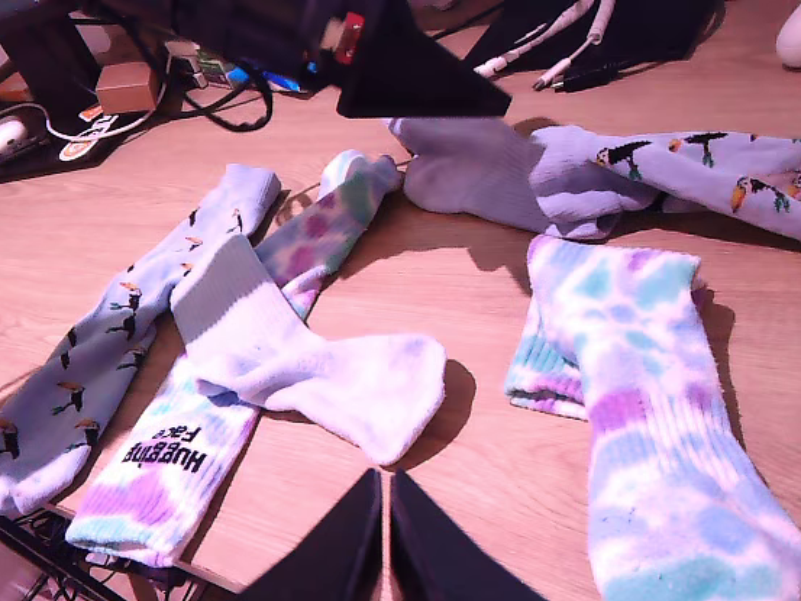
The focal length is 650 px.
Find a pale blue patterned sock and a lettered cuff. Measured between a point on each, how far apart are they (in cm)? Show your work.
Pale blue patterned sock: at (106, 364), depth ≈ 41.1 cm
Lettered cuff: at (170, 464), depth ≈ 33.0 cm
Difference across the image ≈ 8.1 cm
Depth difference = 41.1 - 33.0 = 8.1 cm
Total distance = sqrt(difference across the image^2 + depth difference^2) = sqrt(8.1^2 + 8.1^2) = 11.5 cm
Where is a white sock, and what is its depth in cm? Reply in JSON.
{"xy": [309, 364], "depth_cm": 32.9}
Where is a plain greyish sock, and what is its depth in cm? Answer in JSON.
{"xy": [474, 165], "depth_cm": 42.4}
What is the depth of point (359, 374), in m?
0.32
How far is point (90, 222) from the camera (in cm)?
59.7
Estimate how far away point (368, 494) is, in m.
0.12
